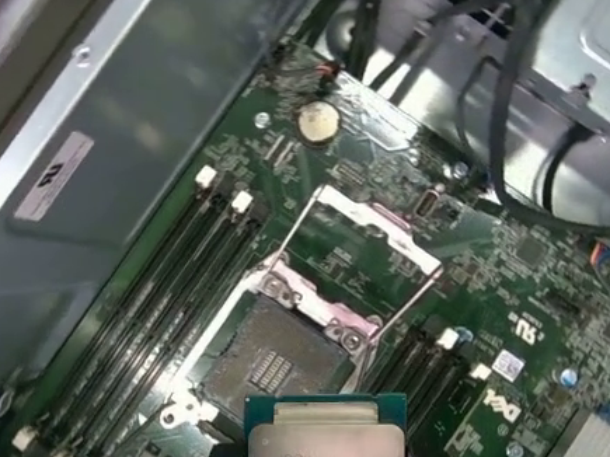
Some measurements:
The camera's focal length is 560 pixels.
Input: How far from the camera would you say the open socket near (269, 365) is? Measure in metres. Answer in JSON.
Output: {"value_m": 0.267}
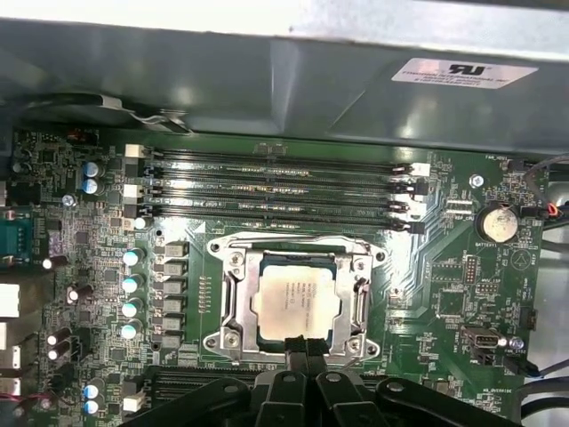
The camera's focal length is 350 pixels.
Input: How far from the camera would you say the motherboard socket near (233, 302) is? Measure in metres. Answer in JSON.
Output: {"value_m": 0.199}
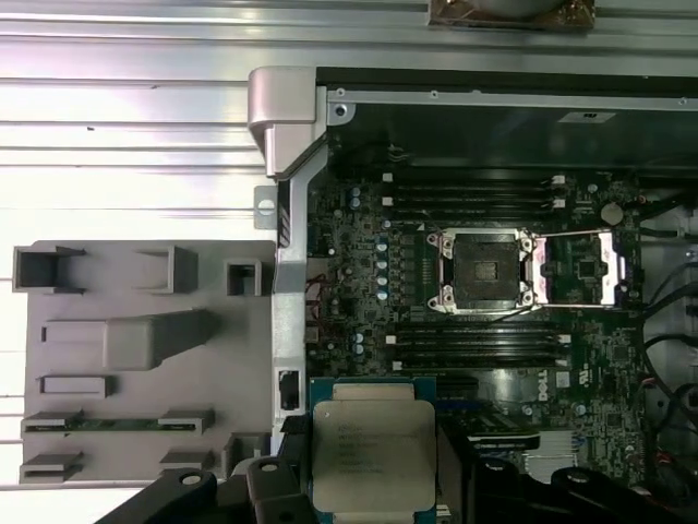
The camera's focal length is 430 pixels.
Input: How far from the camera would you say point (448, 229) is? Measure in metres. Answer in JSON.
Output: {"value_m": 0.377}
